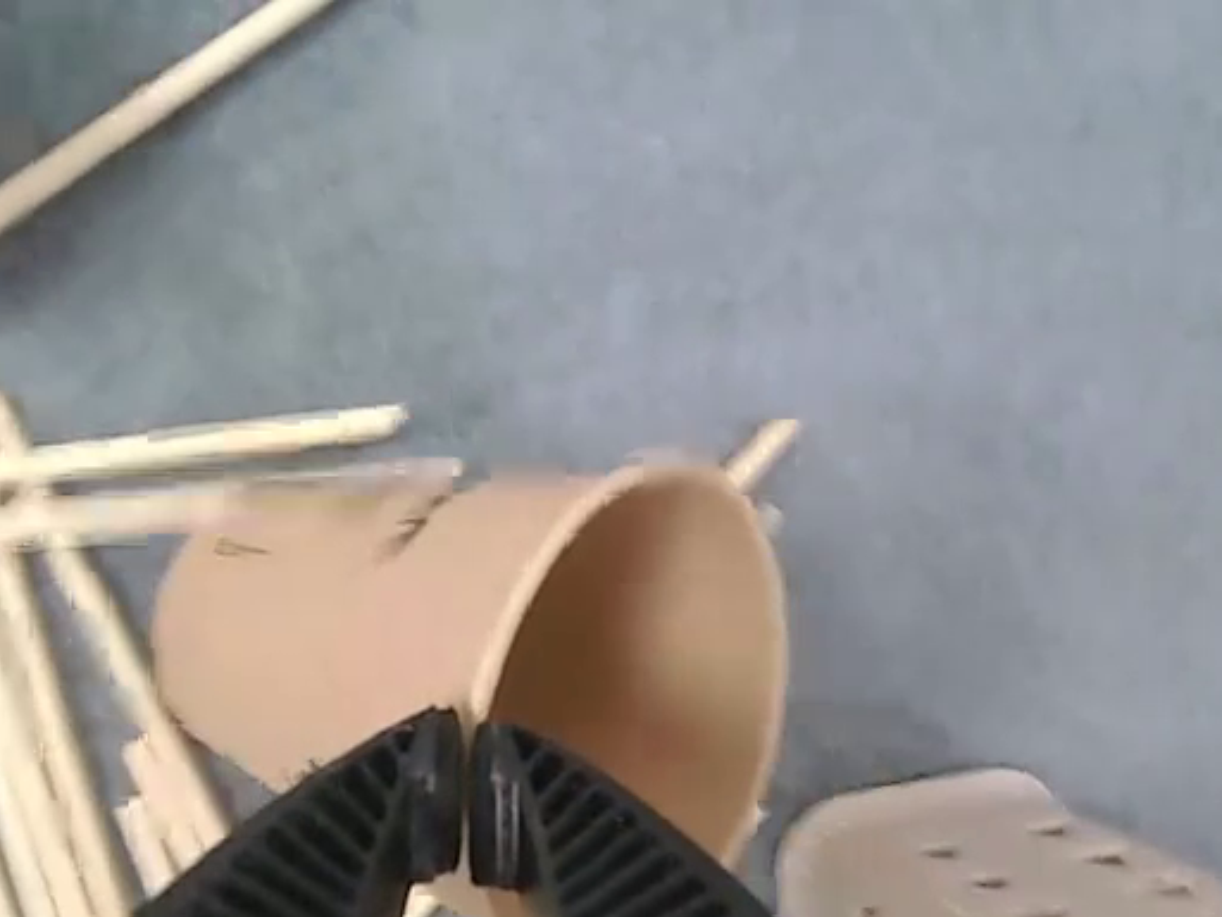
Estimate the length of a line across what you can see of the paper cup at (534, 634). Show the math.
Real span: about 12.3 cm
Edges: (169, 578), (785, 673)
Span in pixels = sqrt((785 - 169)^2 + (673 - 578)^2) = 623 px
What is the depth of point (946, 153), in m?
0.252
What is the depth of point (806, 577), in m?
0.251
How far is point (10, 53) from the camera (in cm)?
20.8
